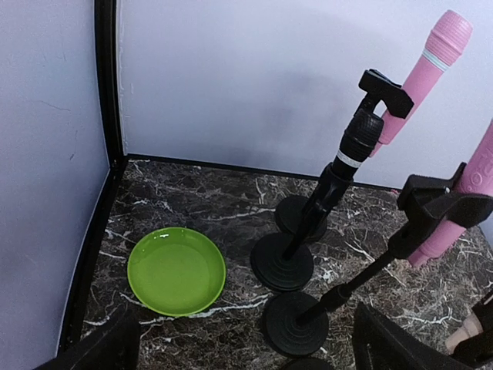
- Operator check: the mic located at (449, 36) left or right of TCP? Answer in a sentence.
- In the photo, the mic located at (449, 36) is found to the right of the gripper.
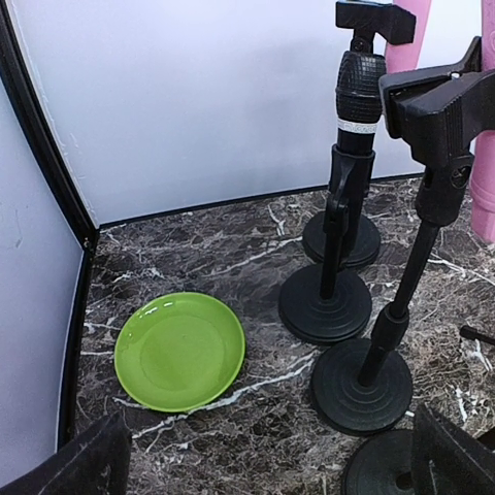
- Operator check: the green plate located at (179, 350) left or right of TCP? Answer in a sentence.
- In the photo, the green plate located at (179, 350) is found to the left of the gripper.
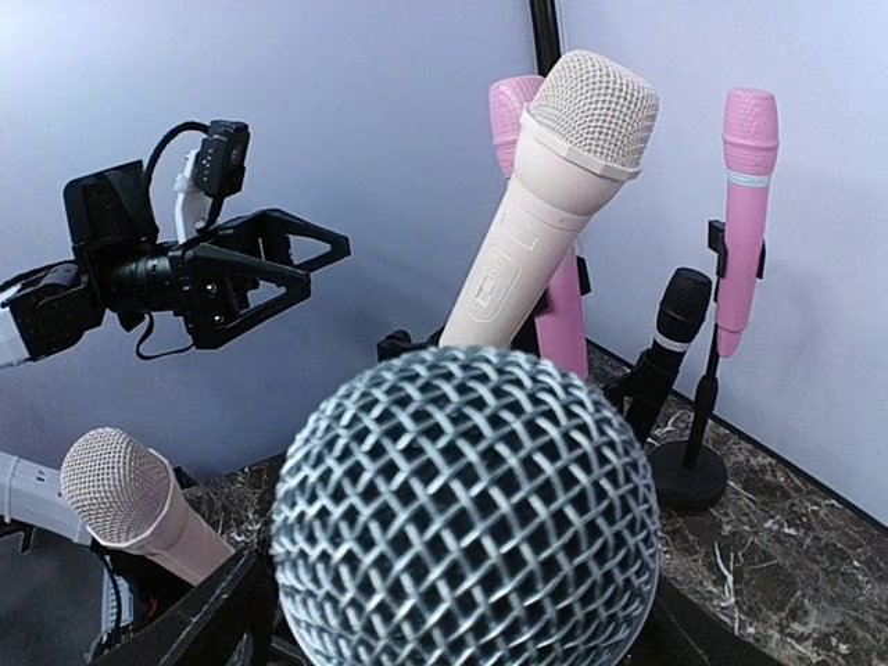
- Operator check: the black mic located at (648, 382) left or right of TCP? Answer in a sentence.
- In the photo, the black mic located at (648, 382) is found to the right of the gripper.
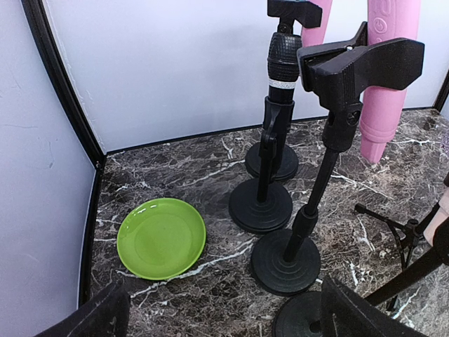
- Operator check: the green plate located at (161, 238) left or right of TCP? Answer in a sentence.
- In the photo, the green plate located at (161, 238) is found to the left of the gripper.
